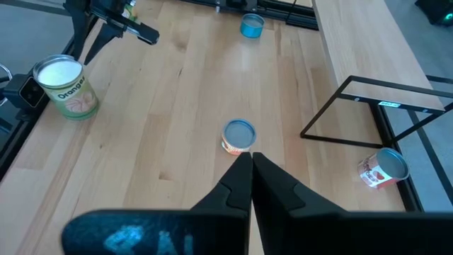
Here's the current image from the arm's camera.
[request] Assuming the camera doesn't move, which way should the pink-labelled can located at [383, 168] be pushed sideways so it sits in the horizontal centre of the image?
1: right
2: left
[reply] 2
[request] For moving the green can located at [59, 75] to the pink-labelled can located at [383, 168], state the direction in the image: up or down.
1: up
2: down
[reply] 2
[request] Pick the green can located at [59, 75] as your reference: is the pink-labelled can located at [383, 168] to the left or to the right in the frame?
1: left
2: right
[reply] 2
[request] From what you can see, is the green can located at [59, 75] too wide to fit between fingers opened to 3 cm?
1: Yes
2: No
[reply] 1
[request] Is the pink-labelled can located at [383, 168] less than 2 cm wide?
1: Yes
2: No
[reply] 2
